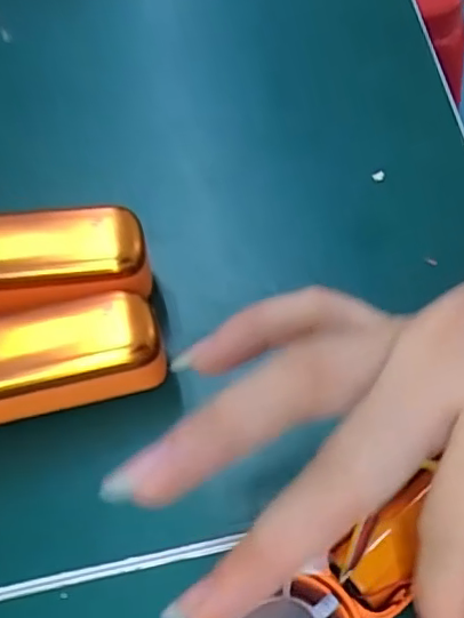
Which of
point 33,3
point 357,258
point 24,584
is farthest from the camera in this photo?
point 33,3

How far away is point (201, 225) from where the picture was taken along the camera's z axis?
0.28 meters

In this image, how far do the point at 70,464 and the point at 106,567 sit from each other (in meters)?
0.04

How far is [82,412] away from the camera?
238mm

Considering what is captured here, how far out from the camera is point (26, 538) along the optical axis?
0.737 feet

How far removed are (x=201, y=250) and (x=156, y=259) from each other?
0.02 m

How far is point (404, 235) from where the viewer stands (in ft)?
0.89

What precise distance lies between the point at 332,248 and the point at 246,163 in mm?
53

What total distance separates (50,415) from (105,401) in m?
0.02

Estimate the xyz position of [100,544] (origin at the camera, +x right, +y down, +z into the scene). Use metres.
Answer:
(-0.045, 0.082, 0.221)

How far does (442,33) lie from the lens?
0.82 metres

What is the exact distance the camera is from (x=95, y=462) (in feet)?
0.76

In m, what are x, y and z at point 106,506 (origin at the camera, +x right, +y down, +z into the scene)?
(-0.043, 0.070, 0.226)

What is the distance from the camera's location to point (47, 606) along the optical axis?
21.4 centimetres

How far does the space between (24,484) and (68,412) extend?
2.9 centimetres

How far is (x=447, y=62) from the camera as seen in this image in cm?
85.0

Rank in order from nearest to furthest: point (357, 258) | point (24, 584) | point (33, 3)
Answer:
point (24, 584) → point (357, 258) → point (33, 3)

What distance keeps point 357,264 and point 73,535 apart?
15.1cm

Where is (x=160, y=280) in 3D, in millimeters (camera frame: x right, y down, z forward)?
(-27, -9, 279)

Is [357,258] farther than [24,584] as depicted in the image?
Yes

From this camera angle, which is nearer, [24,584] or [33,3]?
[24,584]

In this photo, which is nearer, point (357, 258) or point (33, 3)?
point (357, 258)

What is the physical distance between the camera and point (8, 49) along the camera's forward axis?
0.35 metres
